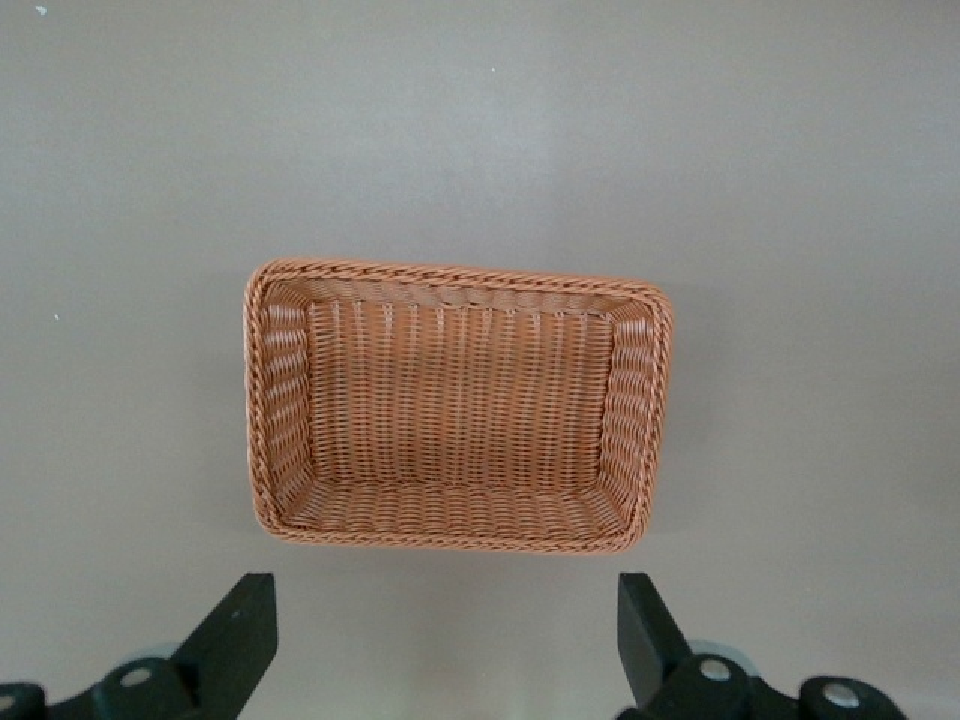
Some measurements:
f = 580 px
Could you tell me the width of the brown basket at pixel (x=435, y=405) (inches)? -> ~9.5in
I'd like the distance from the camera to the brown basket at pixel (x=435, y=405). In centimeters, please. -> ~53.6cm
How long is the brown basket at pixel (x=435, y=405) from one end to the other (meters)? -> ~0.340m
